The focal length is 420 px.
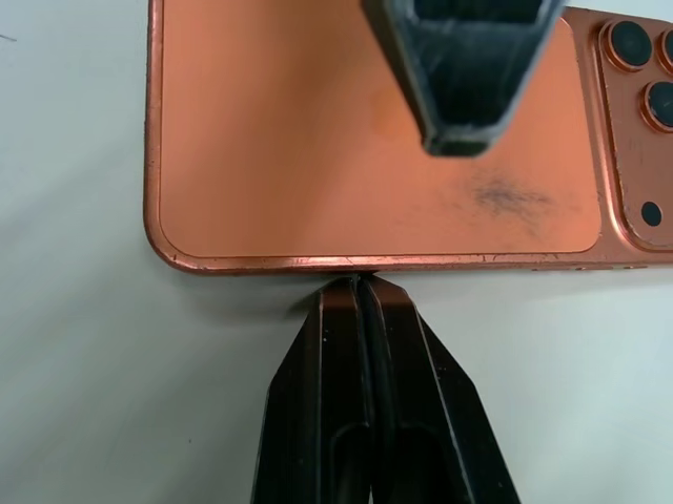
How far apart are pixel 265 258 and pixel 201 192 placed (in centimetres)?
1.9

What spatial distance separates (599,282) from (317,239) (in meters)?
0.082

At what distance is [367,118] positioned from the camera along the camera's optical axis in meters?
0.087

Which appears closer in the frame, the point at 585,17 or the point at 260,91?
the point at 260,91

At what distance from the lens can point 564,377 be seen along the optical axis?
4.00 inches

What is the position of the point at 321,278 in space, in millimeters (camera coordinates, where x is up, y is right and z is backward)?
(-6, -2, -90)

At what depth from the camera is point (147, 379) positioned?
0.088m

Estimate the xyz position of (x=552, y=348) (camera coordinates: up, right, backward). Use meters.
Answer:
(-0.024, 0.056, -0.103)

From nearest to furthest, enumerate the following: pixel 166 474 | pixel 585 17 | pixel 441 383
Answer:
pixel 441 383, pixel 166 474, pixel 585 17

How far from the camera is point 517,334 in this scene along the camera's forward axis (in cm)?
10.3

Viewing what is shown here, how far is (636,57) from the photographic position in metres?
0.115

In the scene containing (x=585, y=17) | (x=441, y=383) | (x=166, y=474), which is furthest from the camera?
(x=585, y=17)

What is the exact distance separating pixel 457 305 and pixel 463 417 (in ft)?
0.157

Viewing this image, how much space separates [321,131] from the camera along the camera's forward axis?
0.278 feet

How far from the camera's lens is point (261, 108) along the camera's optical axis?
0.287 feet

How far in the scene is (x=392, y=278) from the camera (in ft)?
0.321

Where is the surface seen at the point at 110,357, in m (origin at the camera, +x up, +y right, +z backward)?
(-0.023, -0.048, -0.089)

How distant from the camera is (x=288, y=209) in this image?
8.8 centimetres

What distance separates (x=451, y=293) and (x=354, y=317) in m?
0.040

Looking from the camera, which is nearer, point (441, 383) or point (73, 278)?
point (441, 383)

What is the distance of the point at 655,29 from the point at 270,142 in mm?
118

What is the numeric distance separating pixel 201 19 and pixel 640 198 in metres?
0.116

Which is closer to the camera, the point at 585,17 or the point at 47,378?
the point at 47,378
